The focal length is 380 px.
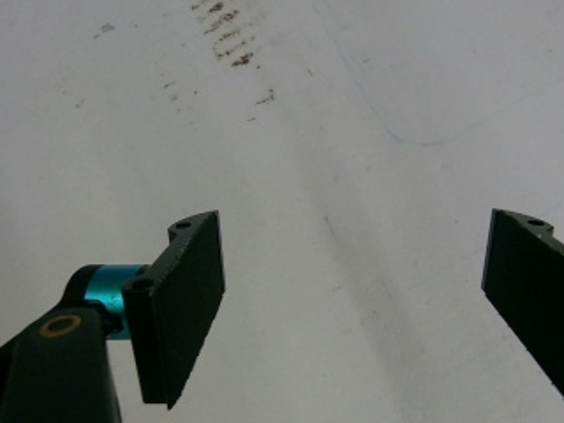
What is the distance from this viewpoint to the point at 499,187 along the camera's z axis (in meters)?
0.238

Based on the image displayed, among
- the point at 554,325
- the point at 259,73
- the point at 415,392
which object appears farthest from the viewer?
the point at 259,73

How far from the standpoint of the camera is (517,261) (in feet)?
0.274

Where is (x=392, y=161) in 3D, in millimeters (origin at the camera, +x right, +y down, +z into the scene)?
(73, -33, 249)

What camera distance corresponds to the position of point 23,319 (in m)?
0.267

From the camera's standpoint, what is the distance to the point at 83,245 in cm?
26.8

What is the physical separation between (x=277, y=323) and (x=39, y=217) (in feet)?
0.585

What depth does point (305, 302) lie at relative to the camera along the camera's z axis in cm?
24.5

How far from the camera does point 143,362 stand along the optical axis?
6.9cm

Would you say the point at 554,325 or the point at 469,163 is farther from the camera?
the point at 469,163

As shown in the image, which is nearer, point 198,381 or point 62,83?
point 198,381

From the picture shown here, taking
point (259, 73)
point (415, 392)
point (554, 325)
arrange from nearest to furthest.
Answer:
point (554, 325) → point (415, 392) → point (259, 73)

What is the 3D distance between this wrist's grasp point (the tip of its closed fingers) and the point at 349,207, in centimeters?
14.0

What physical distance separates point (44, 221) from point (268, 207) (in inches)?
6.07

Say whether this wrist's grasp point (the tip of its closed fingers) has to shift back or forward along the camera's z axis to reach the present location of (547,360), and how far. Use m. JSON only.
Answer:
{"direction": "back", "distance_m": 0.038}

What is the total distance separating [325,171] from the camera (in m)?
0.253

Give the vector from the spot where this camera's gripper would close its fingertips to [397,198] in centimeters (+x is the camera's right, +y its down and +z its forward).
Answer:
(5.7, -1.5, 13.4)

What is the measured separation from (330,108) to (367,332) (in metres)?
0.149

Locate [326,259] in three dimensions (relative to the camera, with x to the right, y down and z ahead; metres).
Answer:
(0.029, 0.031, 0.246)

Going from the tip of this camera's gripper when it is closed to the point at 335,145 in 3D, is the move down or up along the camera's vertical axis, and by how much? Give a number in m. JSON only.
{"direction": "up", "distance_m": 0.051}

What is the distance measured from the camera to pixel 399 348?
0.234 m

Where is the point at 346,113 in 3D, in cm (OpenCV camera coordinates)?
(4.4, -6.6, 25.6)

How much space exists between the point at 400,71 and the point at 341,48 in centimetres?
4.4

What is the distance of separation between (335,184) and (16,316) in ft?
0.753

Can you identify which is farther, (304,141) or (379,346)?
(304,141)

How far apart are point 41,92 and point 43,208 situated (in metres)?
0.084

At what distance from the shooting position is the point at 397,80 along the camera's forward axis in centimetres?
25.5
